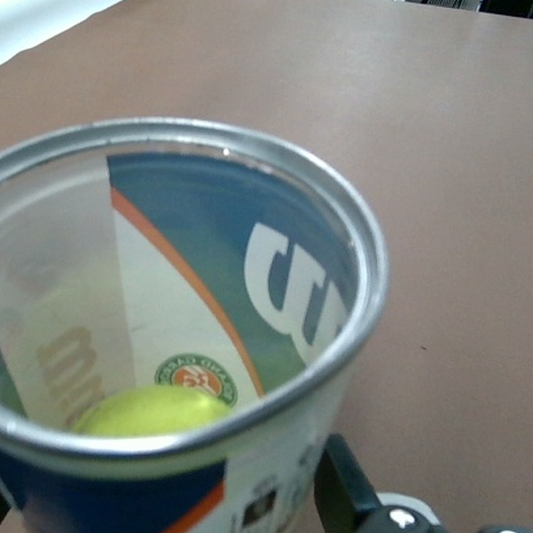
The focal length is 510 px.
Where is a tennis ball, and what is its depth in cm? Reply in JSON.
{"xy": [147, 410], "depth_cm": 19.3}
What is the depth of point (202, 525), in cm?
10.2
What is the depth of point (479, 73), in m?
0.70
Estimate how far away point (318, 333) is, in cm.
15.0
